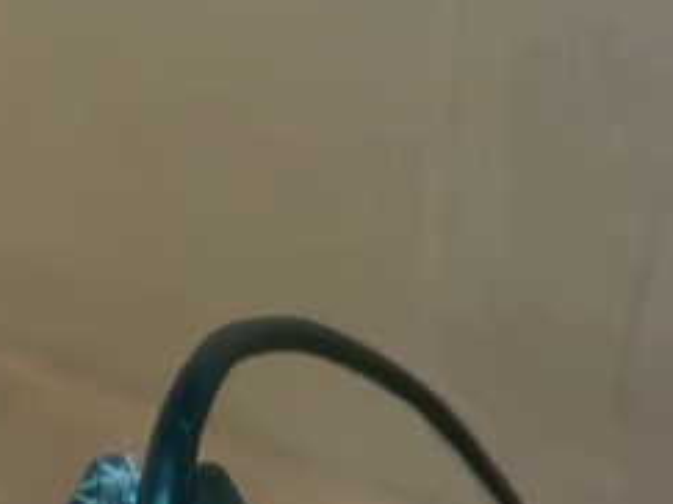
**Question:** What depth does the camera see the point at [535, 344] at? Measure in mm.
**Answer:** Maybe 674 mm.

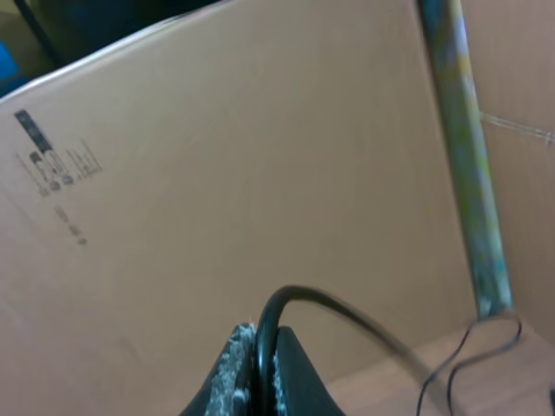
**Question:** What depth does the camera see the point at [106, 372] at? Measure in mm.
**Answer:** Maybe 732 mm.

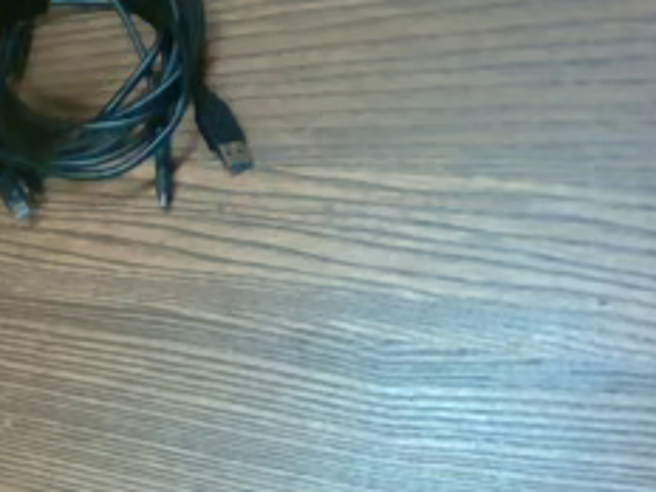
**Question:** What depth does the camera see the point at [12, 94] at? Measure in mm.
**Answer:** Maybe 445 mm.

